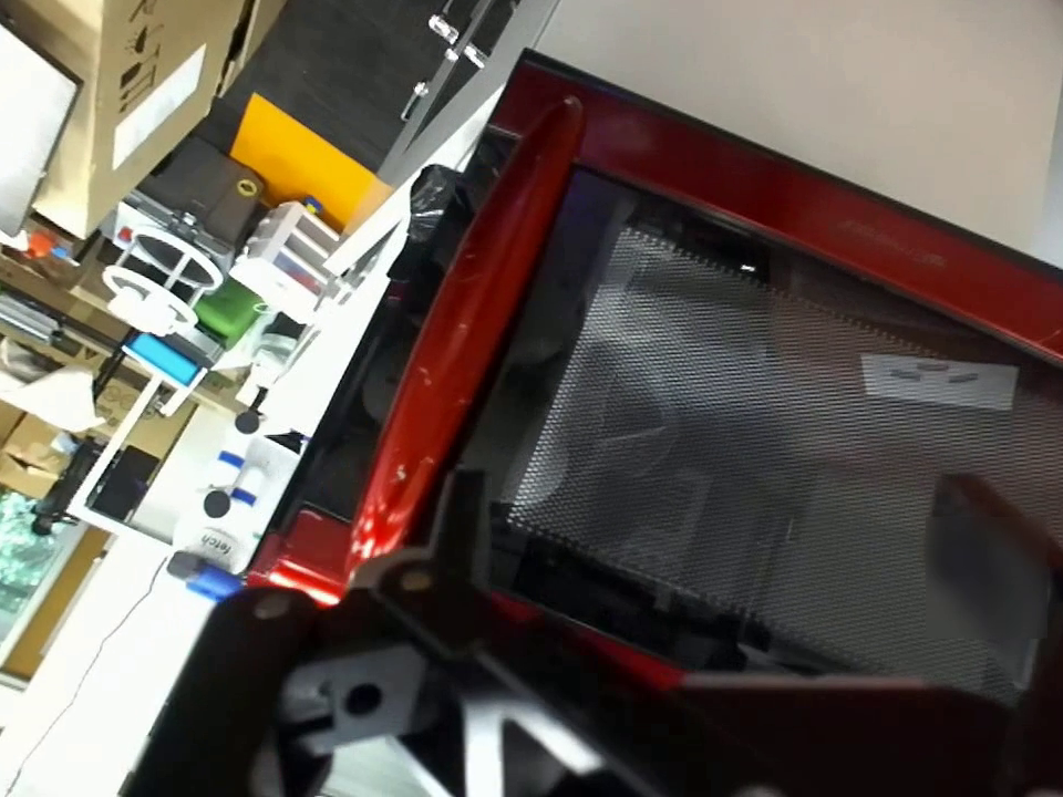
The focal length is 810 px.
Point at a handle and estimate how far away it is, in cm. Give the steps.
Pixel: (501, 247)
Opposite edges: (427, 320), (500, 352)
Span in pixels = √((500 - 427)² + (352 - 320)²) = 80 px
Real span ≈ 2.8 cm
Distance from the camera = focal length × real span / span in pixels = 810 × 2.8 / 80 = 28.4 cm
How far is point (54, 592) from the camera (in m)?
4.178
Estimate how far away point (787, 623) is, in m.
0.329
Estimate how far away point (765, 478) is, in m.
0.343
